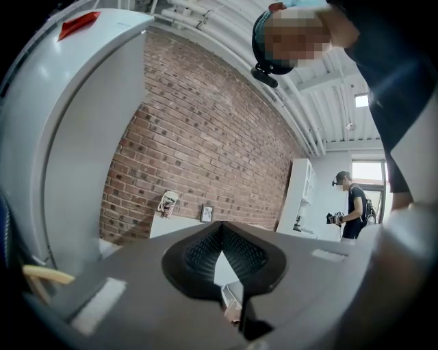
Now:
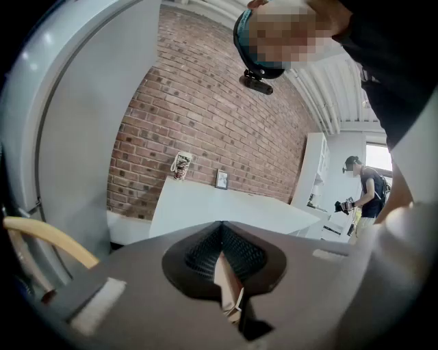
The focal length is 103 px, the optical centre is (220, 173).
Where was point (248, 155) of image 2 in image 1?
[232, 188]
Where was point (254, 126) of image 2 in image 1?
[239, 161]
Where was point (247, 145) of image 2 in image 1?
[231, 180]
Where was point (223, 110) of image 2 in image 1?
[209, 148]
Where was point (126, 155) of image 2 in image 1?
[117, 191]
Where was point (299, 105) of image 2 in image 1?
[284, 133]
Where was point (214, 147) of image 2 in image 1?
[199, 184]
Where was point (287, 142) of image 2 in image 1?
[272, 171]
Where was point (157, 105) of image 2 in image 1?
[145, 145]
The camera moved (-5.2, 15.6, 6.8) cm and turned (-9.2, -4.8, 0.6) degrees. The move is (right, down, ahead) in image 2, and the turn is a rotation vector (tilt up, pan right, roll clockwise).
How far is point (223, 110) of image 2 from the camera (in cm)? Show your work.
Match in image 1: (209, 148)
Lens distortion: too large to triangulate
Depth by eye ≈ 74.4 cm
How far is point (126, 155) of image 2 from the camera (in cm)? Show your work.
Match in image 1: (117, 191)
Lens distortion: too large to triangulate
Depth by eye ≈ 52.7 cm
